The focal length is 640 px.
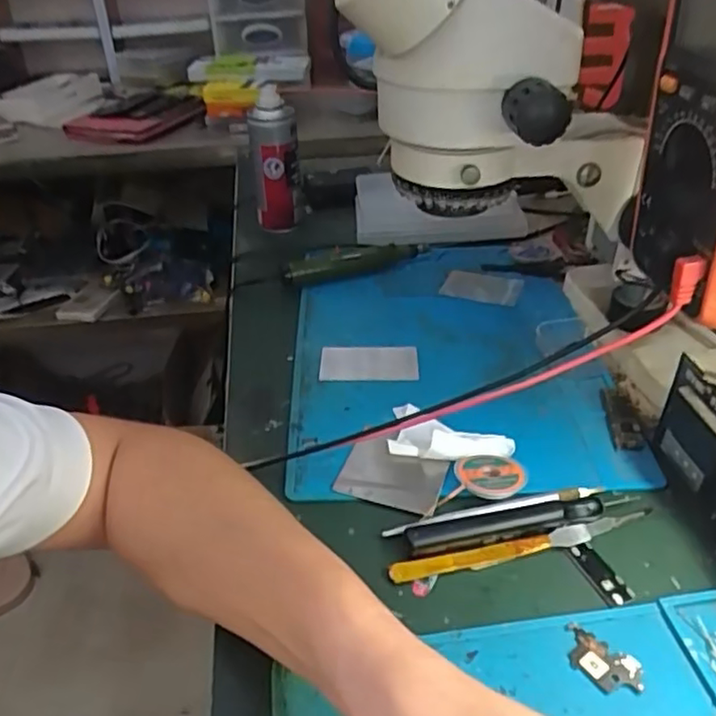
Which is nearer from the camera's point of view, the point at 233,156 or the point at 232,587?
the point at 232,587

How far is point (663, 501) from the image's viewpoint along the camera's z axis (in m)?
0.412

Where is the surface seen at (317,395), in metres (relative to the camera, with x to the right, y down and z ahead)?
(-0.032, 0.030, 0.509)

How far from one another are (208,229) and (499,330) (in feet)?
2.805

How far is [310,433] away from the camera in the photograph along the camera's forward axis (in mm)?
479

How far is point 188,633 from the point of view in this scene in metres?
1.117

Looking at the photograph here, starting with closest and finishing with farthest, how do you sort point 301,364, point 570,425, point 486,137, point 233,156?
point 486,137 → point 570,425 → point 301,364 → point 233,156

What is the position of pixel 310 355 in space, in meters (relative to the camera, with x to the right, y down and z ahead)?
(-0.041, -0.002, 0.555)

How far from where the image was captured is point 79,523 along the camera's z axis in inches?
14.20

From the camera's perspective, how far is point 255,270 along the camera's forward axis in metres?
0.680

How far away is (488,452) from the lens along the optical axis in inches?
17.35

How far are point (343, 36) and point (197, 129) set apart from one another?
0.278 meters

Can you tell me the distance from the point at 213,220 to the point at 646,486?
1.052m

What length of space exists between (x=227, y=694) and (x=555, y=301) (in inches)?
17.57

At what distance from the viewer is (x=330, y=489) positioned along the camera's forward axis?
423 mm

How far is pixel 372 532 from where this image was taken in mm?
394

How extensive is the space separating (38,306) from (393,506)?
904 millimetres

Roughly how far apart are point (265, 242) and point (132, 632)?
2.619 ft

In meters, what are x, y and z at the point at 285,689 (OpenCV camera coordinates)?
(-0.036, 0.163, 0.315)

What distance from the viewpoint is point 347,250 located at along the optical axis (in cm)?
70.1

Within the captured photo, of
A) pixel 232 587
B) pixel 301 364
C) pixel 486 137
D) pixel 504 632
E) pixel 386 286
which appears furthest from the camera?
pixel 386 286

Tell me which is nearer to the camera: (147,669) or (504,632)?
(504,632)

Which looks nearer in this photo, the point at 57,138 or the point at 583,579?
the point at 583,579
